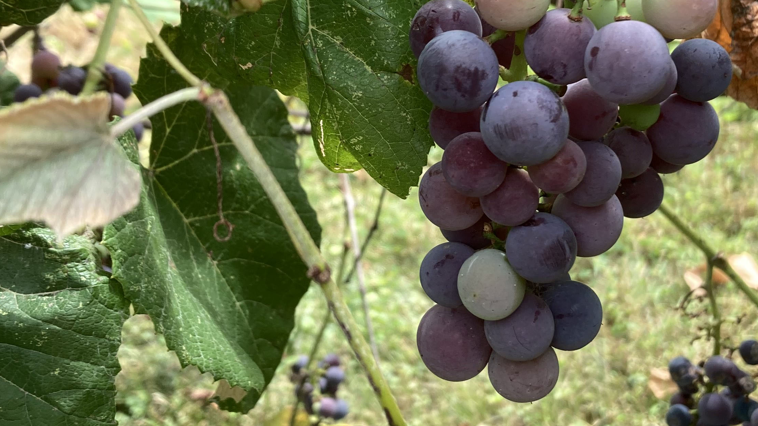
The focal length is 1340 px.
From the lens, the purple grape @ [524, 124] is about 26.2 cm away.
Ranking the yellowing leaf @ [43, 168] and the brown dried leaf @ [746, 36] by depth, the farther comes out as the brown dried leaf.
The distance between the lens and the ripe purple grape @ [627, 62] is 25.8 cm.
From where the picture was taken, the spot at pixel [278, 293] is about 38.3 cm away.
